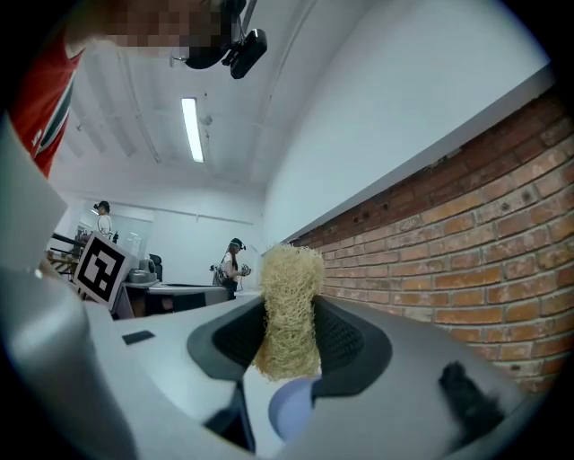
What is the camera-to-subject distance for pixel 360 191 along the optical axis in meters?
0.558

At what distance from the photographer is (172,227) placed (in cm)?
233.4

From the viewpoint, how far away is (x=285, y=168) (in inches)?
71.70

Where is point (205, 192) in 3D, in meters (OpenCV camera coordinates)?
(-1.889, -0.840, 2.747)

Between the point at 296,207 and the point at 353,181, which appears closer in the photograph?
the point at 353,181

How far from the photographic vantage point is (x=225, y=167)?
8.752 feet

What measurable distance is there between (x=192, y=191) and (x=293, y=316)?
11.410 ft

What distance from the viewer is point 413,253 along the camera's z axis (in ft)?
1.334

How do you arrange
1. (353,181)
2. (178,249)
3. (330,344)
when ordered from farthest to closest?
(178,249), (353,181), (330,344)

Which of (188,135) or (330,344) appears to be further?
(188,135)

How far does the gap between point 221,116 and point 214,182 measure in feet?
5.252

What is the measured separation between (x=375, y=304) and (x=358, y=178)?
588mm

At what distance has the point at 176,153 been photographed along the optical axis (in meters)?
2.332

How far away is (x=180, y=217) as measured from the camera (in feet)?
7.995

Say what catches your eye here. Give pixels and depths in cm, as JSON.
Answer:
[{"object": "sponge", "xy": [290, 309], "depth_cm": 9.1}]

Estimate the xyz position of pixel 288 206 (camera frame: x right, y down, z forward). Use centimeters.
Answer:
(-0.6, -25.8, 147.5)

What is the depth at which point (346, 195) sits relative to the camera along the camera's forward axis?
63.4 centimetres

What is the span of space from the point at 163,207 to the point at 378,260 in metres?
3.684
